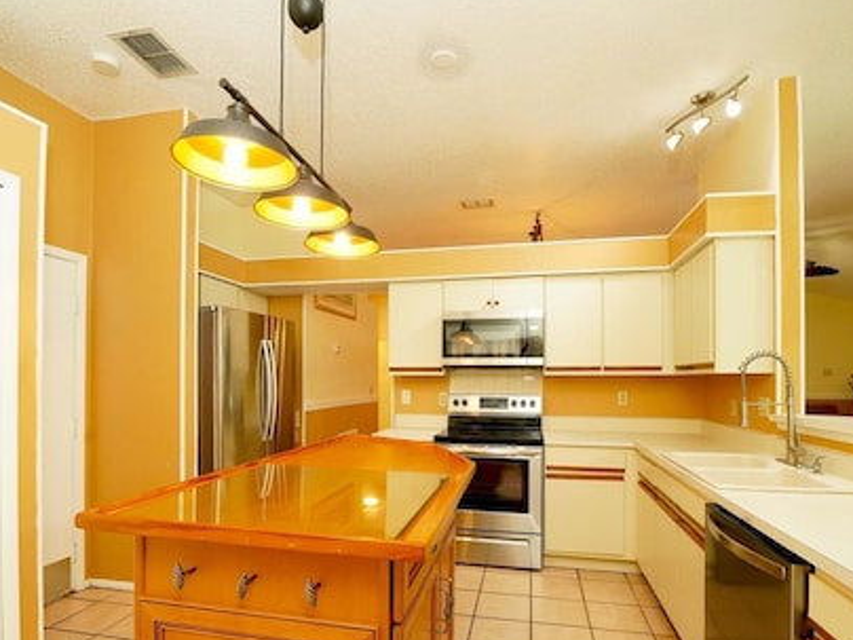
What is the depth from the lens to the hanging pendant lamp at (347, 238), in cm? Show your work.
Edge pixels: (309, 250), (373, 233)
True size across the view ≈ 32.9 cm
Size in pixels = sqrt((373 - 309)^2 + (250 - 233)^2) = 66 px
Focal length ≈ 450 px
Depth = focal length * true size / size in pixels = 450 * 32.9 / 66 = 224.3 cm
